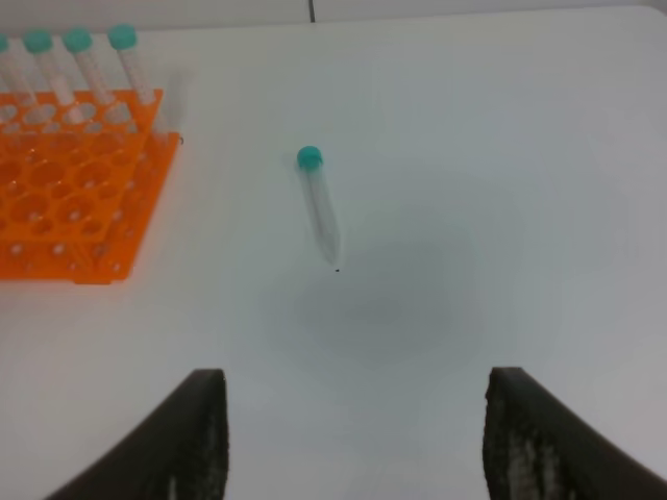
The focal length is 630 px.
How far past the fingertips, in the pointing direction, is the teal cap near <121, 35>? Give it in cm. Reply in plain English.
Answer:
Around 40.6 centimetres forward.
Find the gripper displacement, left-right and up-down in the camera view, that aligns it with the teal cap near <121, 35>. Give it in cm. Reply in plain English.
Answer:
The offset is 16.1 centimetres left and 4.4 centimetres up.
